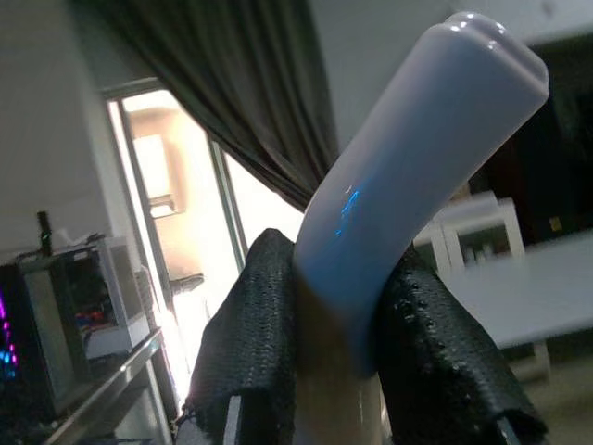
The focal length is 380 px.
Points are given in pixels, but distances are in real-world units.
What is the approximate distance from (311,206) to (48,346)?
1.037m

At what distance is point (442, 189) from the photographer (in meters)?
0.070

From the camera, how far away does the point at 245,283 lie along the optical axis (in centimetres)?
6.7

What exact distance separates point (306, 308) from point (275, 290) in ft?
0.043

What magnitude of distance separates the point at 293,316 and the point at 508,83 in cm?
5.3

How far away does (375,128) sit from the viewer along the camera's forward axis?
69mm

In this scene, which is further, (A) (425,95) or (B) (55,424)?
(B) (55,424)

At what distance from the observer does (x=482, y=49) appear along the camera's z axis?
0.061 meters

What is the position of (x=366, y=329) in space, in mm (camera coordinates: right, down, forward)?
(14, 22, 75)

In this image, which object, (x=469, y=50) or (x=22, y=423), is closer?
(x=469, y=50)

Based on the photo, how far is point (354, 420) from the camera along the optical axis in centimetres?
8.3

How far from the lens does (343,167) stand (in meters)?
0.073

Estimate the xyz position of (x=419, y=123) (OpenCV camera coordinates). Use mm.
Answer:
(21, -17, 65)

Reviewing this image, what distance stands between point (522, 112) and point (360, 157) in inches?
1.15

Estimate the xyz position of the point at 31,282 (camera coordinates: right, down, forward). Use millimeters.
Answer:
(-615, 145, 871)

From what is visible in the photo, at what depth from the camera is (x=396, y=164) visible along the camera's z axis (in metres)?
0.067

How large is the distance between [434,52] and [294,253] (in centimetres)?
4.5

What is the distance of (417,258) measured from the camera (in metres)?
0.076

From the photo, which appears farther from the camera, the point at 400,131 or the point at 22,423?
the point at 22,423

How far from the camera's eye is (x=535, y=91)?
0.064 metres
